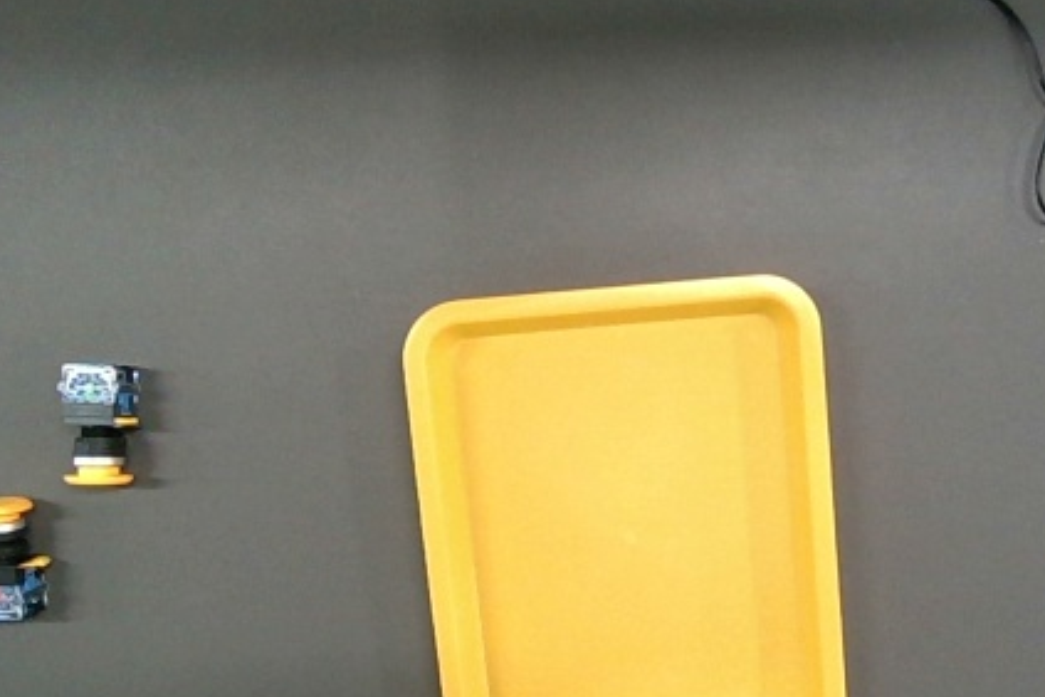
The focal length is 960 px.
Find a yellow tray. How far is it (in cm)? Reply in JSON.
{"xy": [623, 443], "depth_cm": 64.2}
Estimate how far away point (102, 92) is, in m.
0.616
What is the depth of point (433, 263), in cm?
63.1
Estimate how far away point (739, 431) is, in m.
0.643
